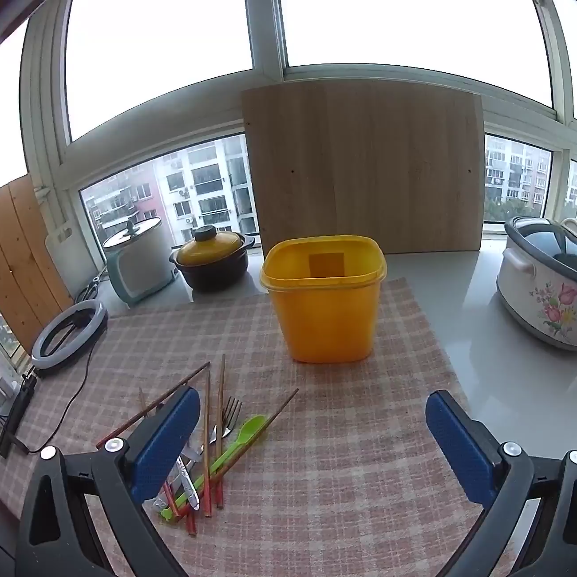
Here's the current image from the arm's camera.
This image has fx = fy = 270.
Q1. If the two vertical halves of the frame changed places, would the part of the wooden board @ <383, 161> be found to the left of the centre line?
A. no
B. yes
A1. B. yes

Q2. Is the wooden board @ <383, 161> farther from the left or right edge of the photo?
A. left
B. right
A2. A. left

